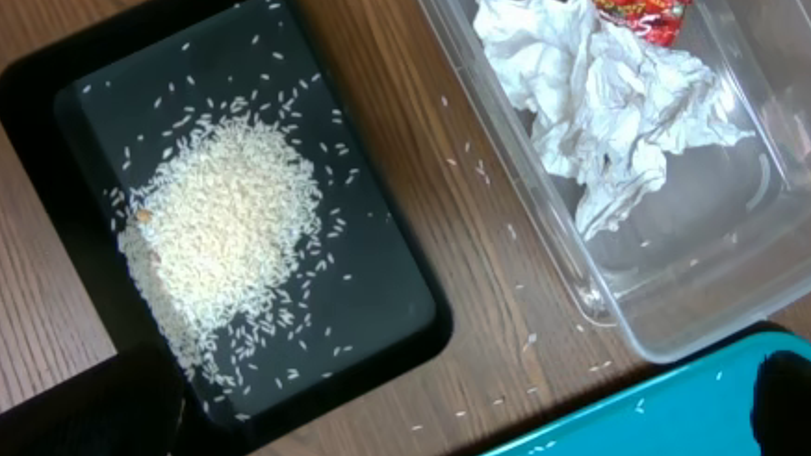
- After a pan to centre the black tray seen at column 78, row 95 that goes twice as far as needed, on which side of centre does the black tray seen at column 78, row 95 end up, right or left?
- right
- Which side border of the image, right or left, has more space between it and the black tray seen at column 78, row 95?
- right
